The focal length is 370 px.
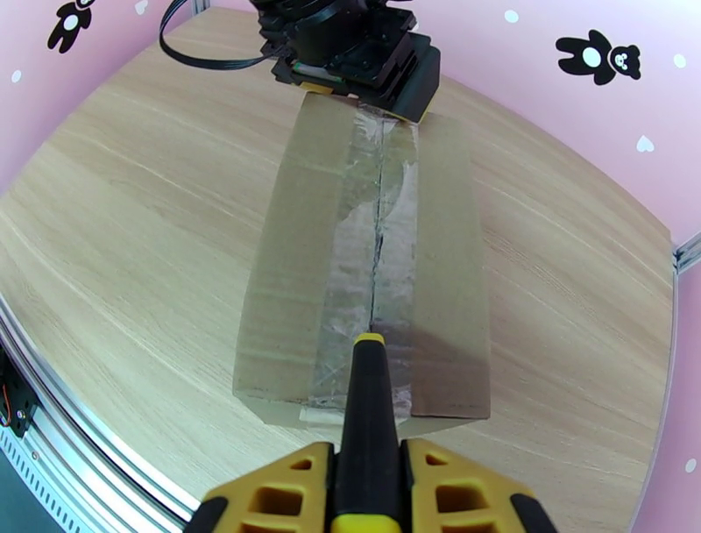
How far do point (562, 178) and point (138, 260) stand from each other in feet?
1.999

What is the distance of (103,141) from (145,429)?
0.413 meters

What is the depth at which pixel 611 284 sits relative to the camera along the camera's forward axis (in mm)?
442

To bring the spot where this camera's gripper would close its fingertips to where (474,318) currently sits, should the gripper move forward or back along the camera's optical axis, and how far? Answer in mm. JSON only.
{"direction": "forward", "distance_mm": 97}

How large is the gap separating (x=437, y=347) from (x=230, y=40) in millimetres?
653

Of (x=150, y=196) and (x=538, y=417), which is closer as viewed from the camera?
(x=538, y=417)

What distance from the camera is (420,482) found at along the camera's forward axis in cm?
6.8

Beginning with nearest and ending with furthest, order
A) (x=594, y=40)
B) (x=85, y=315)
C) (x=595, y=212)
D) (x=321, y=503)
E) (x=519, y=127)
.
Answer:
1. (x=321, y=503)
2. (x=85, y=315)
3. (x=594, y=40)
4. (x=595, y=212)
5. (x=519, y=127)

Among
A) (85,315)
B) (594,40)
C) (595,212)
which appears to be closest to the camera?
(85,315)

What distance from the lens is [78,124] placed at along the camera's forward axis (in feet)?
1.392

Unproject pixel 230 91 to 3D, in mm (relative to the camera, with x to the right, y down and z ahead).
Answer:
(-200, -279, 478)

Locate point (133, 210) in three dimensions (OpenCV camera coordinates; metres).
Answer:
(-0.281, -0.080, 0.380)

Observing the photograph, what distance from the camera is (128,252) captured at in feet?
1.180

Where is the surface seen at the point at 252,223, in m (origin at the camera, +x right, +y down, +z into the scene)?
(-0.122, -0.059, 0.395)

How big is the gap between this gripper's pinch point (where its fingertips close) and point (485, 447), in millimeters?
303

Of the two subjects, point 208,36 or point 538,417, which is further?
point 208,36

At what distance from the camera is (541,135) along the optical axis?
1.775 feet

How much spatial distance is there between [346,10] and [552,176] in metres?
0.460

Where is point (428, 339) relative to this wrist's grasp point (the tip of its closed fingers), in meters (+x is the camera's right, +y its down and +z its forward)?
(0.030, -0.018, 0.087)

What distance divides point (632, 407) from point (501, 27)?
593 millimetres

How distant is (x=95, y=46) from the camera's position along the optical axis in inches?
17.12

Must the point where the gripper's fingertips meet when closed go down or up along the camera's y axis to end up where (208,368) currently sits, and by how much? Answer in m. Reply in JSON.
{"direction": "down", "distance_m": 0.041}

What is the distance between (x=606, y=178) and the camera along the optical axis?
535 mm

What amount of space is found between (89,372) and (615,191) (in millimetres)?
824

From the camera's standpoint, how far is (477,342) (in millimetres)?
181

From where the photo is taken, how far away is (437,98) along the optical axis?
0.530 metres
